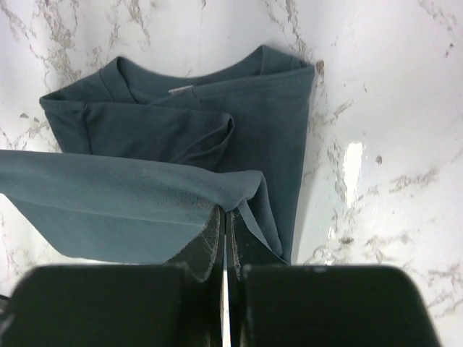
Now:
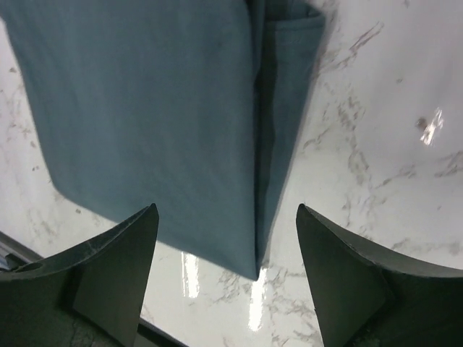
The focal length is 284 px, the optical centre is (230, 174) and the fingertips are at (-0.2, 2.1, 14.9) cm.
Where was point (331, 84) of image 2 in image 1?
[322, 135]
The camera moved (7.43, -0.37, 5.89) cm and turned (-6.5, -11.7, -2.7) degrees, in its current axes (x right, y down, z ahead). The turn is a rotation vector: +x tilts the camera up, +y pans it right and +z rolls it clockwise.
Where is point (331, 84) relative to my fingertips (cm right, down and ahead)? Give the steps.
Same point in image 1: (322, 135)
Lens distortion: small
Without the rotation = (322, 135) rotated by (6.5, 11.7, 2.7) degrees = (398, 102)
Shift in x = 398 - 331 = 67 px
Pixels from centre = 398 - 230 = 168 px
Depth = (focal length * move right - pixels from centre * move ahead) / shift = (284 * 7.43 - 168 * 5.89) / 67 = (2110.12 - 989.52) / 67 = 1120.6 / 67 = 16.7 cm
Right of the camera = (x - centre x) * depth / focal length = (331 - 230) * 16.7 / 284 = 5.9 cm
Down from the camera = (y - centre y) * depth / focal length = (84 - 174) * 16.7 / 284 = -5.3 cm
Offset = (right, down, depth) - fingertips = (5.9, -5.3, 16.7) - (-0.2, 2.1, 14.9) = (6.1, -7.4, 1.8) cm
Between the fingers? no
